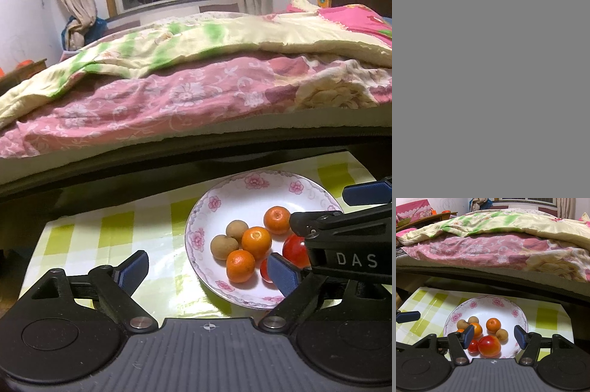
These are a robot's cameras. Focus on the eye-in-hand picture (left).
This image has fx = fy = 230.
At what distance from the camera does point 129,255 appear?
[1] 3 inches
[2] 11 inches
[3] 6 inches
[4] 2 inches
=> 2
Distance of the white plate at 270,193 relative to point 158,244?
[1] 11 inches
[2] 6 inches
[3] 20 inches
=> 2
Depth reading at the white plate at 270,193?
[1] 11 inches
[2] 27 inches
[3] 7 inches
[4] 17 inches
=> 1
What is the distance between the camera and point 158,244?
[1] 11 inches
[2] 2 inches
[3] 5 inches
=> 1
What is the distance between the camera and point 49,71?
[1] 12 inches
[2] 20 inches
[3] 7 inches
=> 1
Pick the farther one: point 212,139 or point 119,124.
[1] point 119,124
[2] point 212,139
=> 2
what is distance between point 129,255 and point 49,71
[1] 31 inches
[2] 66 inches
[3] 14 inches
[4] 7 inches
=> 3
